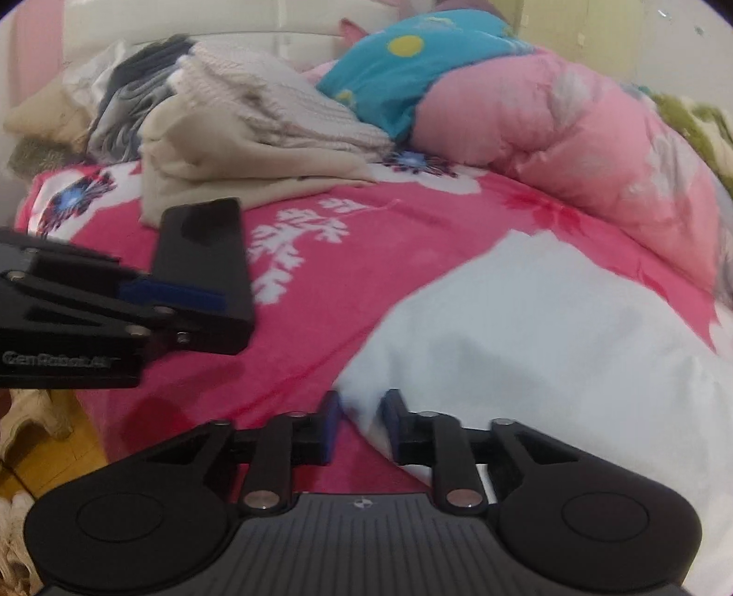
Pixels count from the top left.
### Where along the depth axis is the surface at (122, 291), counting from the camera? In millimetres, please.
129 millimetres

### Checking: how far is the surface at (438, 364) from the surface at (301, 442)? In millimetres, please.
101 millimetres

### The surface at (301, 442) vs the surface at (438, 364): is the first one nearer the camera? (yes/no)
yes

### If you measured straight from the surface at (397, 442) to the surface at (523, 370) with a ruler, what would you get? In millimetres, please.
106 millimetres

